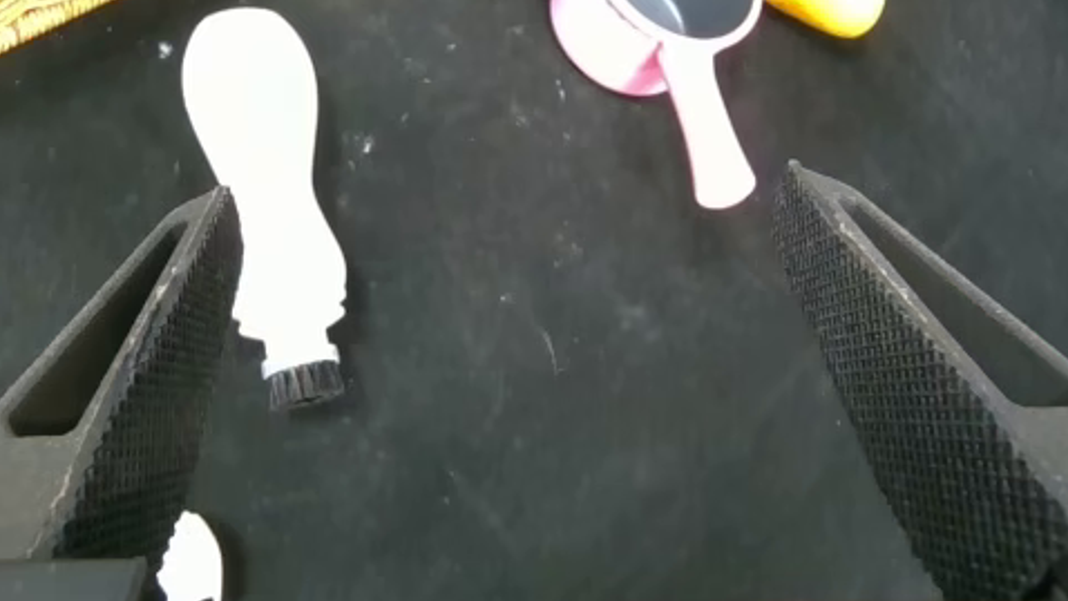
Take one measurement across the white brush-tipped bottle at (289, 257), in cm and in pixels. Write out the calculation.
True span ≈ 14.7 cm
Edges: (231, 9), (322, 399)
Span in pixels = sqrt((322 - 231)^2 + (399 - 9)^2) = 400 px
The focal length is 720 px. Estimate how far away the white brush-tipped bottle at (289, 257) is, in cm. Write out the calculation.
Depth = focal length * true span / span in pixels = 720 * 14.7 / 400 = 26.5 cm
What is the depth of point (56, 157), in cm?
26.8
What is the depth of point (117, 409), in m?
0.075
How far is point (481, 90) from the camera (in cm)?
33.0
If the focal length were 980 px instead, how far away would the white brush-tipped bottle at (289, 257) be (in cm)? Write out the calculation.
Depth = focal length * true span / span in pixels = 980 * 14.7 / 400 = 36.0 cm
